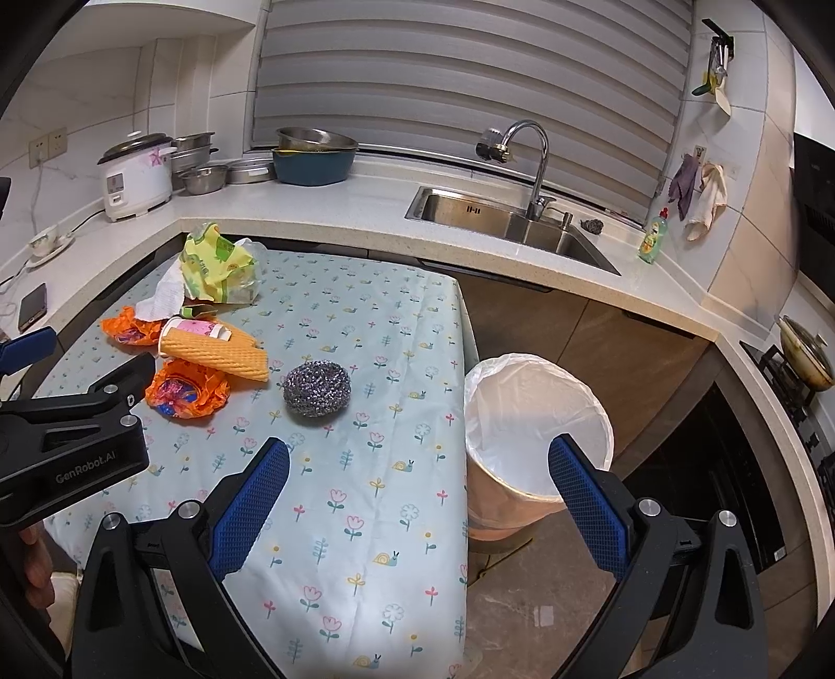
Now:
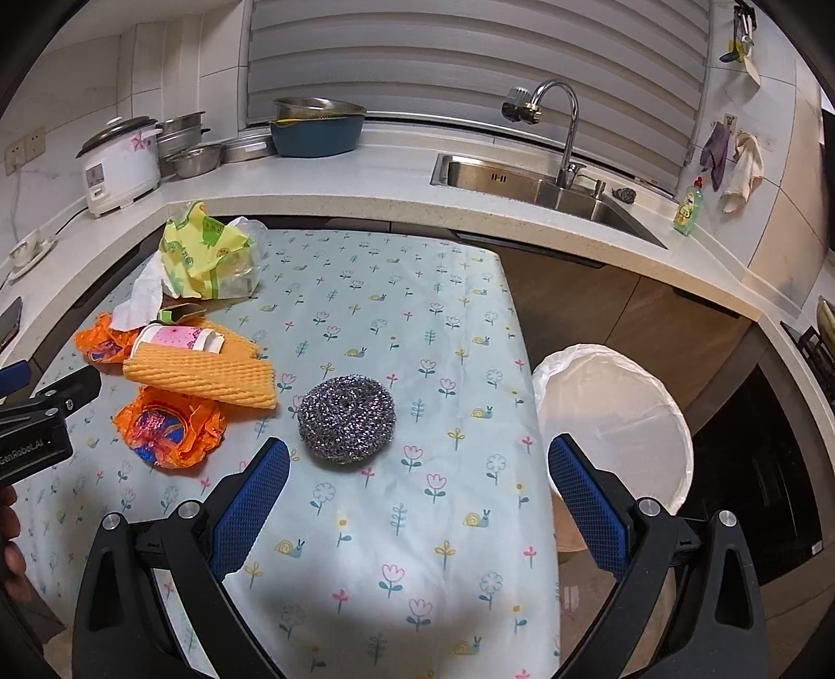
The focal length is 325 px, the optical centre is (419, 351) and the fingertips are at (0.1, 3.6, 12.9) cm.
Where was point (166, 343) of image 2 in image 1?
[188, 331]
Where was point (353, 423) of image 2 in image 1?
[320, 388]
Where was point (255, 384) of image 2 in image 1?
[254, 363]
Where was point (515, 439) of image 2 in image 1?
[441, 415]
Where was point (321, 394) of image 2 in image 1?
[300, 371]
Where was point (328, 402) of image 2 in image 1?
[304, 375]
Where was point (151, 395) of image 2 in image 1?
[173, 368]
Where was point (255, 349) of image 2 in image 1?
[254, 342]
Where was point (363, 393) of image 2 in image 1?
[329, 370]
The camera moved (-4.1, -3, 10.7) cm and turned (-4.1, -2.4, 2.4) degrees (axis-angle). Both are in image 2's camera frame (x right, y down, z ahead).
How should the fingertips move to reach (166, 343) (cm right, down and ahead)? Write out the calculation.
Match in image 1: (188, 331)
Lens distortion: large, but it has little effect on this depth
Corrected for the turn = (188, 331) rotated by (4.1, 2.4, -2.4) degrees = (206, 318)
Parallax in x = 206 - 166 = 40 px
Pixels from centre = 206 - 419 = -213 px
Depth = (focal length * move right - pixels from centre * move ahead) / parallax = (325 * (-4.1) - (-213) * 10.7) / 40 = (-1332.5 - (-2279.1)) / 40 = 946.6 / 40 = 23.7 cm
Right of the camera: about -23.8 cm
Down from the camera: about -0.7 cm
Offset = (right, down, depth) - fingertips = (-23.8, -0.7, 23.7) - (0.1, 3.6, 12.9) = (-23.9, -4.3, 10.8) cm
Between the fingers? no
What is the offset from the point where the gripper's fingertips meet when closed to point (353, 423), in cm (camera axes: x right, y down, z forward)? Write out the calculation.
Match in image 1: (320, 388)
Lens distortion: small
Corrected for the turn = (320, 388) rotated by (4.1, 2.4, -2.4) degrees = (336, 368)
Parallax in y = 368 - 423 = -55 px
Pixels from centre = 368 - 351 = 17 px
Depth = (focal length * move down - pixels from centre * move ahead) / parallax = (325 * (-3) - 17 * 10.7) / (-55) = (-975 - 181.9) / (-55) = -1156.9 / (-55) = 21.0 cm
Right of the camera: about -4.4 cm
Down from the camera: about 4.8 cm
Offset = (right, down, depth) - fingertips = (-4.4, 4.8, 21.0) - (0.1, 3.6, 12.9) = (-4.5, 1.2, 8.1) cm
Between the fingers? no
